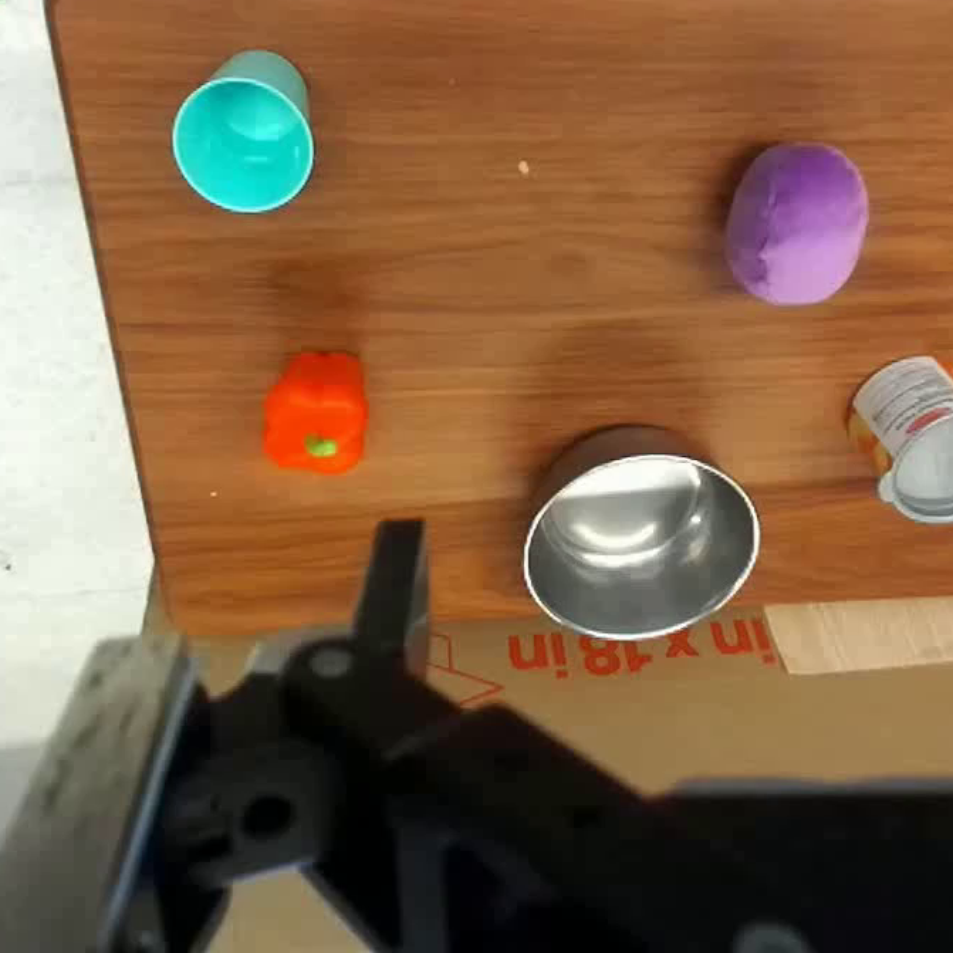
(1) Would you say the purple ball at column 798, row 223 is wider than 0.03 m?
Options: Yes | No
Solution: Yes
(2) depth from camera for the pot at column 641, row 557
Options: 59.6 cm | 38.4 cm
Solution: 59.6 cm
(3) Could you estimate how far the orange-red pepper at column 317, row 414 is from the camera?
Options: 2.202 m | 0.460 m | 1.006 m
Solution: 0.460 m
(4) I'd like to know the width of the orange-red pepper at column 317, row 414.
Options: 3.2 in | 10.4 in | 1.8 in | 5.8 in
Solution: 1.8 in
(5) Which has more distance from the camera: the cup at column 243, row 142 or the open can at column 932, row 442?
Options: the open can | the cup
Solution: the open can
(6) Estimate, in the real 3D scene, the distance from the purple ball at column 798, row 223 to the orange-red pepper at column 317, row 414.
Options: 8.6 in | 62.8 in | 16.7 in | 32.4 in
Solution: 8.6 in
